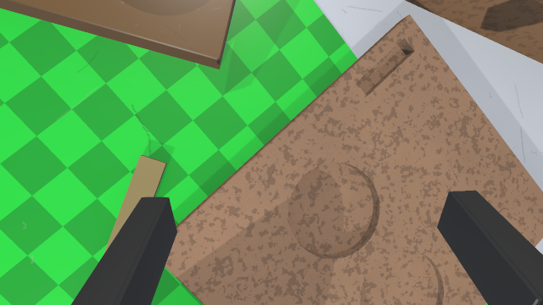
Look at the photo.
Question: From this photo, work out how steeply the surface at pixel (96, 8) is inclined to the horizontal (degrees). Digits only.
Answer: 0

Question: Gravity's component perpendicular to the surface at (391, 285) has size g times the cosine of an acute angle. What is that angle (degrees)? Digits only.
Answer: 0

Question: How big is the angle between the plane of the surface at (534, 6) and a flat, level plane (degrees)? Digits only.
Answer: 90

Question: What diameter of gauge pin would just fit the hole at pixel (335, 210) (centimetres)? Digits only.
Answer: 4

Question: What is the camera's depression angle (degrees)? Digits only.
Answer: 79

